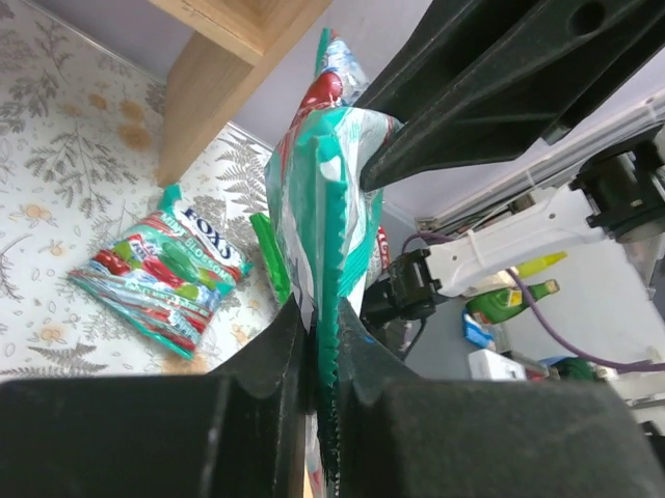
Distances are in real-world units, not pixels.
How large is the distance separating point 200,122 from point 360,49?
0.280m

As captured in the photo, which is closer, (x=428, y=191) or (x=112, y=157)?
(x=112, y=157)

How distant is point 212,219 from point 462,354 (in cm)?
56.2

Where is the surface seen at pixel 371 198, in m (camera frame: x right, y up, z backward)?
(0.018, 0.021, -0.155)

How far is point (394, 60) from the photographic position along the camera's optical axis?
13.8 centimetres

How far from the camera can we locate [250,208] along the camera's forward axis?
0.570m

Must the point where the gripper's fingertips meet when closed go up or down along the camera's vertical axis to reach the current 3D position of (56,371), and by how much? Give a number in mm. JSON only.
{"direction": "down", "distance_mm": 79}

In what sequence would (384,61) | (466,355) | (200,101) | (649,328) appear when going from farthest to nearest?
1. (649,328)
2. (466,355)
3. (384,61)
4. (200,101)

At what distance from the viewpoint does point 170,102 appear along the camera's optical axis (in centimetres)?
52.1

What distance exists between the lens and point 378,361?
84 millimetres

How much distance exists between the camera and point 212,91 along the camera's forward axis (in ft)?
1.371

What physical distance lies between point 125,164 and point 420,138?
0.419 m

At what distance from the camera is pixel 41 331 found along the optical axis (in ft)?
1.092

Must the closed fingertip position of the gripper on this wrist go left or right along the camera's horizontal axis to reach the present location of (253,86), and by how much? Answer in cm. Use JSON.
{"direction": "left", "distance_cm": 6.4}

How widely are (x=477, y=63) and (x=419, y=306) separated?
1.443ft

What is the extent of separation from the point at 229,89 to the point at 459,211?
615mm

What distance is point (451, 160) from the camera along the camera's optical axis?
0.520ft

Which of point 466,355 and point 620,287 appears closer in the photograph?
point 466,355

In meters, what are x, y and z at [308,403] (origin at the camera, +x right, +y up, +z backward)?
(-0.005, -0.042, -0.113)

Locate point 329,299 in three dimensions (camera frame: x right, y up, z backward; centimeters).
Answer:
(0.1, -1.1, -9.8)

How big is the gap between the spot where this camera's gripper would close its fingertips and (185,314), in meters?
0.284

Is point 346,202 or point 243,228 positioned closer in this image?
point 346,202

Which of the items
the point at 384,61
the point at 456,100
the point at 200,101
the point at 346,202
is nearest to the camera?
the point at 346,202

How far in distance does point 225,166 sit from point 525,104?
0.477 meters

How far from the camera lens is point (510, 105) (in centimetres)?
14.5

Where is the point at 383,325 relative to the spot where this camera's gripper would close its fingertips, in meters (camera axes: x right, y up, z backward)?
(0.090, -0.090, -0.461)

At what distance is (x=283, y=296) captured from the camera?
0.481 m
